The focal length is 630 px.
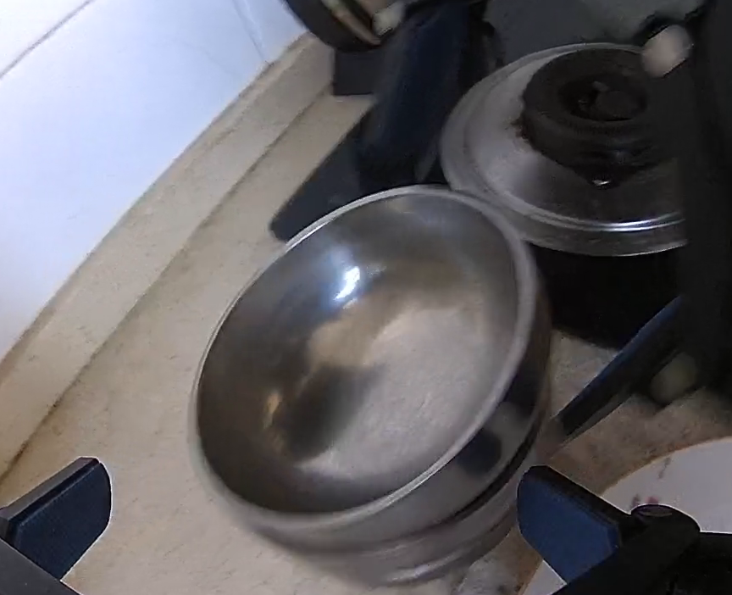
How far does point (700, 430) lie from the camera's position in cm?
22.1

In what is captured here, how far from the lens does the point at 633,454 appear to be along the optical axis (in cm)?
22.7

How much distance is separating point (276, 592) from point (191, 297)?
0.568 feet

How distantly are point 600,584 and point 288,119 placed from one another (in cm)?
35.8

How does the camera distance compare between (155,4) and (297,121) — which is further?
(297,121)

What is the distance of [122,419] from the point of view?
12.02 inches

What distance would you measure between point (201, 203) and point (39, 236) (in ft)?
0.331

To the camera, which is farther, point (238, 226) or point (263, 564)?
point (238, 226)

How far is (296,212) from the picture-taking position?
367 mm

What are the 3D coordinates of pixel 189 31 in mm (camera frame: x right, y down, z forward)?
(-93, -144, 311)

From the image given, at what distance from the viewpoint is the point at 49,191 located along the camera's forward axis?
0.893ft

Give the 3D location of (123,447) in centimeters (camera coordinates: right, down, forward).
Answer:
(-12.1, 7.5, 29.6)

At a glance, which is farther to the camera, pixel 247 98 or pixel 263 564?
pixel 247 98

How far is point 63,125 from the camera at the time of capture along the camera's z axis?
0.880ft

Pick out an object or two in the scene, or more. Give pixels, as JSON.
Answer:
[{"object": "lidded pot", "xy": [564, 174]}]

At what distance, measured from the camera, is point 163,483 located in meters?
0.278

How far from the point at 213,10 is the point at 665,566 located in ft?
1.107

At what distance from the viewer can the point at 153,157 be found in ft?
1.041
